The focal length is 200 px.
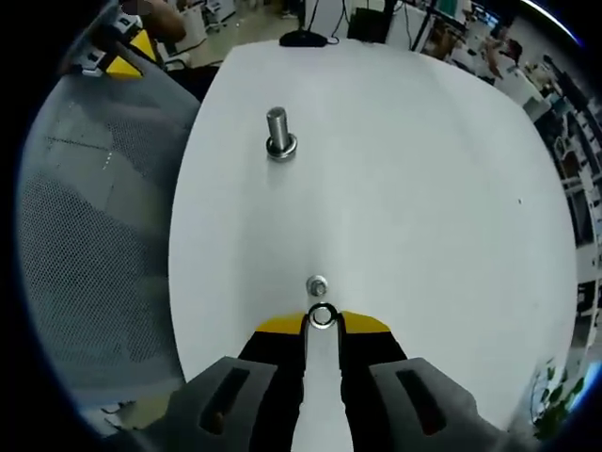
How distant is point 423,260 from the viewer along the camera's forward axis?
206 millimetres

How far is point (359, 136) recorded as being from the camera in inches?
9.78

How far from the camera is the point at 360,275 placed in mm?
200

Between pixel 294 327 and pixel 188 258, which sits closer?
pixel 294 327

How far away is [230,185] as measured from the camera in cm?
22.0

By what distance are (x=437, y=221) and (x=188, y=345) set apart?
34.2cm

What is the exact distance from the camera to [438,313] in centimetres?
18.9

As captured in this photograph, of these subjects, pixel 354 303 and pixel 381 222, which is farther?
pixel 381 222

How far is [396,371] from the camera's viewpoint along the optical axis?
0.157 feet

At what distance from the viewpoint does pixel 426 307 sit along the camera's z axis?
19.1 centimetres

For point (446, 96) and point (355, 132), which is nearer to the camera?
point (355, 132)

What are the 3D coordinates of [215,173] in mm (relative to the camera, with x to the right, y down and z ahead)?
(-127, -66, 224)

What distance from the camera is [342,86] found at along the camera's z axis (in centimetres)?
28.1

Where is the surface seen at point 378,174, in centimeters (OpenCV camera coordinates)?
(7.8, -6.3, 23.3)

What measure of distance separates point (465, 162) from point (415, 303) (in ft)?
0.806

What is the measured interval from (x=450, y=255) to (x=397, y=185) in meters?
0.113

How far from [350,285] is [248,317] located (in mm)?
111
